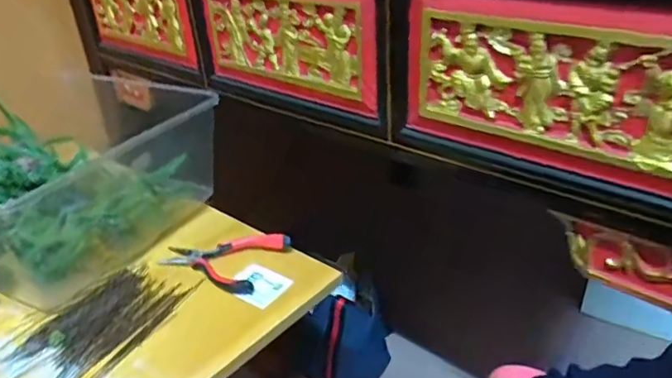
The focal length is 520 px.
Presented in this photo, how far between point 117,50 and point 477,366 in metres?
0.918

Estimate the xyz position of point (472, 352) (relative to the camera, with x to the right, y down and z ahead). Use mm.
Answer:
(290, 347, 1103)

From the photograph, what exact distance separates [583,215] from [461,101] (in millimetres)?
132

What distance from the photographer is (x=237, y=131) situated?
98.4cm

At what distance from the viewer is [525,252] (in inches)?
35.88

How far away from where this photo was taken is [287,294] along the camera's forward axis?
555mm

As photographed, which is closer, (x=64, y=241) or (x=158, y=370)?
(x=158, y=370)

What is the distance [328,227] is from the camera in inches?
39.82

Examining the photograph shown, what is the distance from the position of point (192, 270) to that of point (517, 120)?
0.367 m

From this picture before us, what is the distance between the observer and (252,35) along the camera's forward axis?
0.576 m

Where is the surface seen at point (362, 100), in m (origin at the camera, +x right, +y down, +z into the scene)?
(0.025, -0.086, 0.510)

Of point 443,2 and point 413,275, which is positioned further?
point 413,275

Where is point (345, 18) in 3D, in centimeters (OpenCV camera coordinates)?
(0.9, -15.5, 48.0)

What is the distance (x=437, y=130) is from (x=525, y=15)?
0.422ft

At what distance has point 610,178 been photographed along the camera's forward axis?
0.380 meters

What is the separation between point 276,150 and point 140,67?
27.8 centimetres

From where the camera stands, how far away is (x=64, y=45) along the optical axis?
894mm

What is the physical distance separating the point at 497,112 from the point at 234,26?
1.047ft

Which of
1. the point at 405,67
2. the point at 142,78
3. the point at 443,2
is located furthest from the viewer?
the point at 142,78

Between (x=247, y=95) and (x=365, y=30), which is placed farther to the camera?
(x=247, y=95)

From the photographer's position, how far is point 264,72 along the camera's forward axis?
1.928ft

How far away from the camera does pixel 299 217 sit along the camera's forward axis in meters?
1.042

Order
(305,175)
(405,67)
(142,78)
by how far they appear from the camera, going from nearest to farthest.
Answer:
(405,67)
(142,78)
(305,175)
